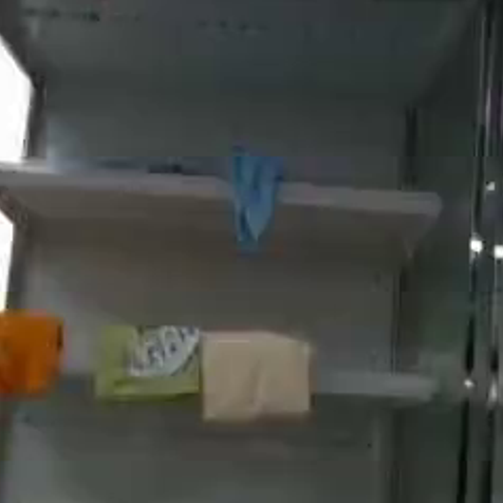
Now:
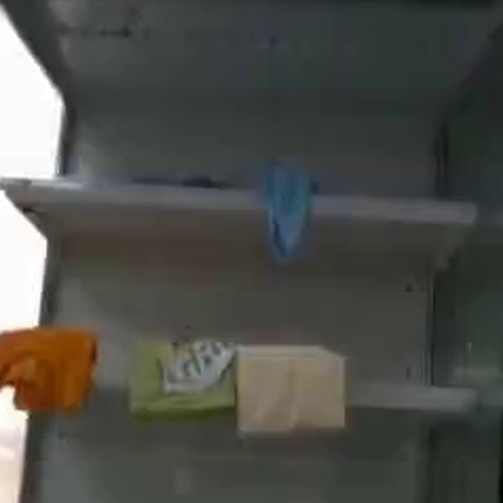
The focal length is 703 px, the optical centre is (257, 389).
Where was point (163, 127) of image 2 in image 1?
[132, 112]
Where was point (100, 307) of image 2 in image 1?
[67, 292]
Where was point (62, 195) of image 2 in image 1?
[28, 179]
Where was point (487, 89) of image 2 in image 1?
[452, 81]
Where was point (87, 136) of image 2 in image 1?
[55, 119]
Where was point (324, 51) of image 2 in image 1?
[293, 39]
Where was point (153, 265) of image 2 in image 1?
[120, 251]
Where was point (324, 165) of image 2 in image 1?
[293, 153]
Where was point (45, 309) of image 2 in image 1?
[11, 294]
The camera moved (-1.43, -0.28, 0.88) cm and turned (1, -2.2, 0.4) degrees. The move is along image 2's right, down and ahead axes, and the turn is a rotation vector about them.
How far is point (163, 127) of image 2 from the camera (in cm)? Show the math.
Same point in image 1: (132, 112)
Lens distortion: small
Corrected for the turn = (132, 112) rotated by (-1, 2.2, -0.4) degrees = (159, 128)
Disparity in x = 159 - 163 = -4 px, too small to triangulate
Depth ≈ 168.4 cm
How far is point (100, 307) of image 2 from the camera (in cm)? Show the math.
Same point in image 1: (67, 292)
Lens distortion: small
Corrected for the turn = (67, 292) rotated by (-1, 2.2, -0.4) degrees = (95, 307)
Disparity in x = 95 - 100 = -5 px, too small to triangulate
Depth ≈ 165.7 cm
